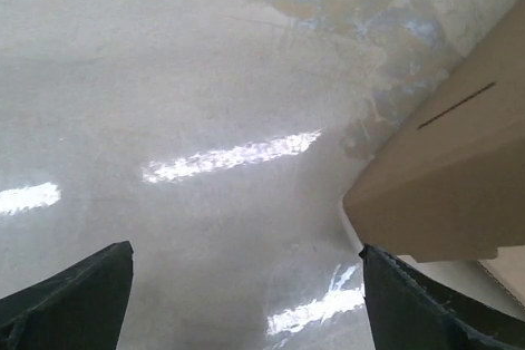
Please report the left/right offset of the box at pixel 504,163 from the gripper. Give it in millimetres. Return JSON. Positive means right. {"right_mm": 67}
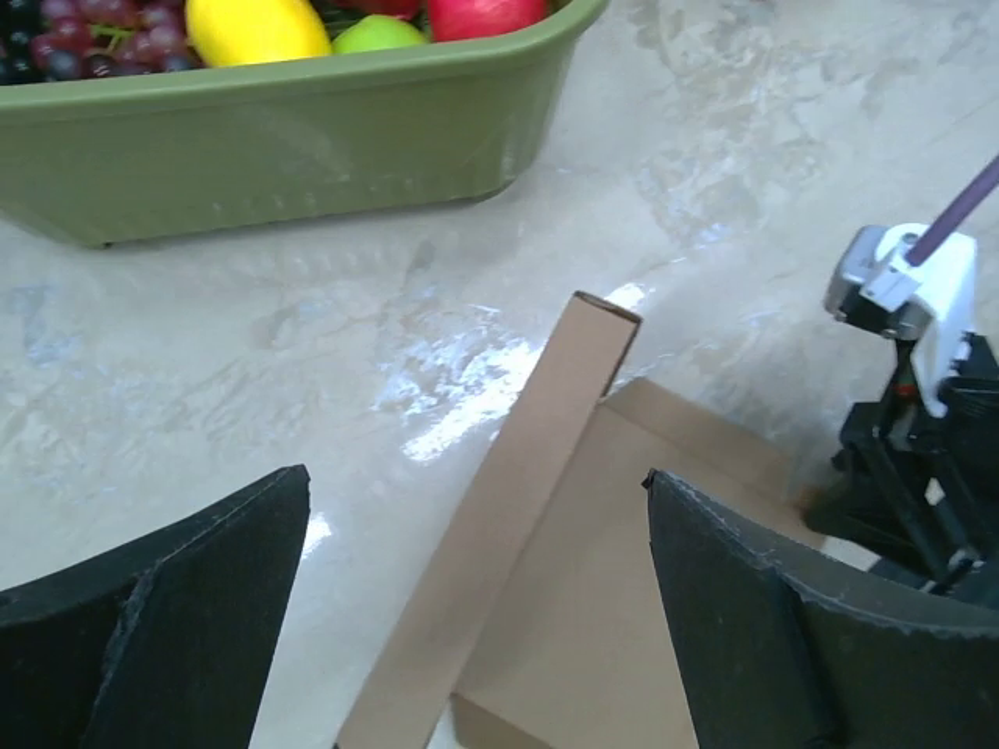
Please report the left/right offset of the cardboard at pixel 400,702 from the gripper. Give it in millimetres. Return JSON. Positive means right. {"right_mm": -32}
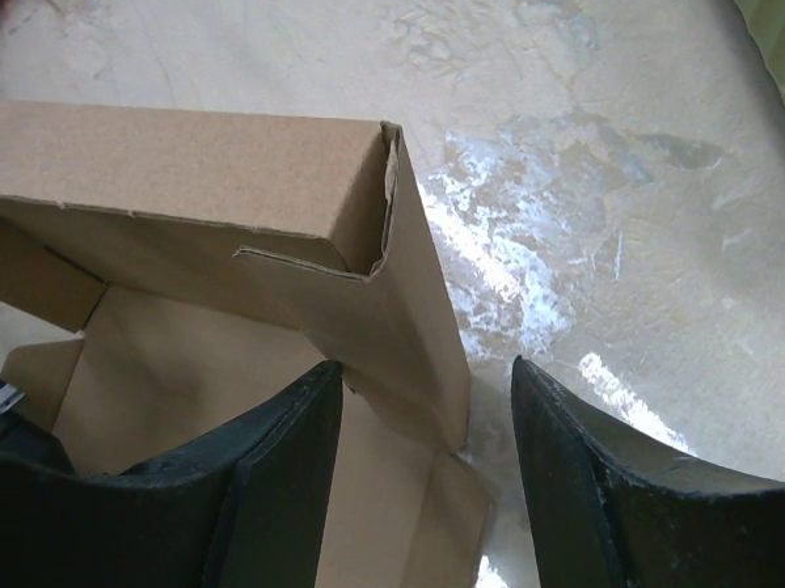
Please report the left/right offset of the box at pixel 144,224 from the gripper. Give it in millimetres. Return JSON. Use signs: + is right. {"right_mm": -61}
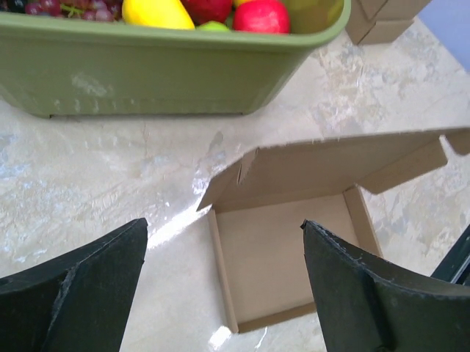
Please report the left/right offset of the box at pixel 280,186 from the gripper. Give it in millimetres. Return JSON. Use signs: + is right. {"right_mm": 52}
